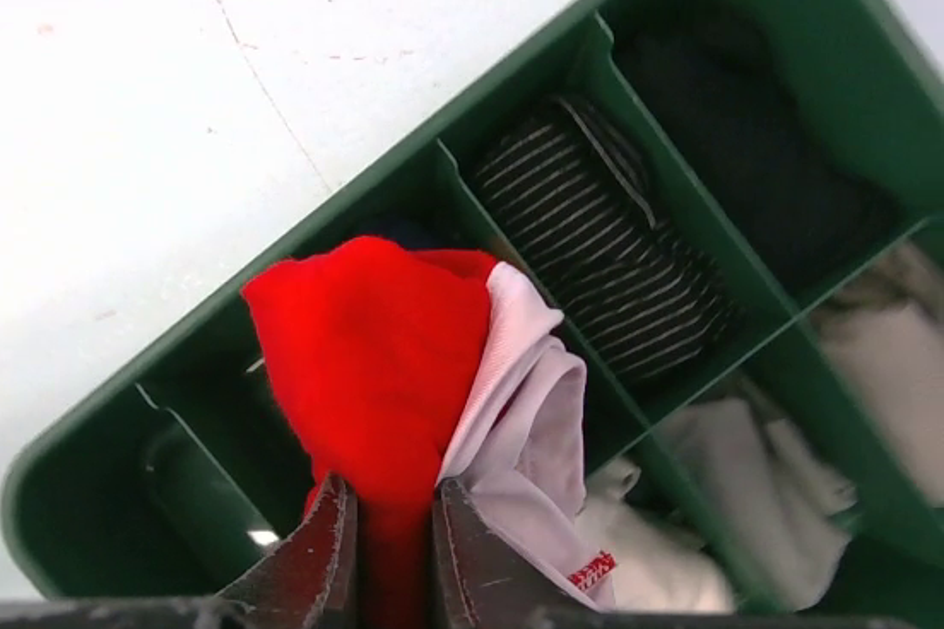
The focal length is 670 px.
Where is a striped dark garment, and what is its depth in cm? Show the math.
Pixel: (565, 187)
Edges: (521, 124), (691, 360)
Span in the image = sqrt((691 - 521)**2 + (360 - 124)**2) = 291 px
Real span ~ 9.6 cm
Distance = focal length * real span / span in the image = 670 * 9.6 / 291 = 22.1 cm
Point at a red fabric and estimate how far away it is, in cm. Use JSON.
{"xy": [371, 329], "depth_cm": 12.9}
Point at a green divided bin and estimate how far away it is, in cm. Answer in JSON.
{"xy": [154, 486], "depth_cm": 28.0}
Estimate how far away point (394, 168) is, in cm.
19.5
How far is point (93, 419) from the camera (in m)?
0.20
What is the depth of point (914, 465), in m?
0.23
